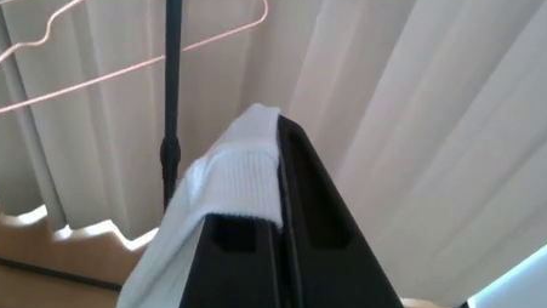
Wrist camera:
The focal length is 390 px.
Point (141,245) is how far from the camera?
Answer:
Looking through the camera, point (141,245) is about 1.399 meters away.
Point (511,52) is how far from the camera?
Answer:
Looking through the camera, point (511,52) is about 0.749 meters away.
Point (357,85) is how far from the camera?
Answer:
Looking through the camera, point (357,85) is about 0.834 meters away.
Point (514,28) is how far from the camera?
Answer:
Looking through the camera, point (514,28) is about 0.715 meters away.
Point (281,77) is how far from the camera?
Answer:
Looking through the camera, point (281,77) is about 0.830 meters away.
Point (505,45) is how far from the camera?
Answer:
Looking through the camera, point (505,45) is about 0.740 meters away.
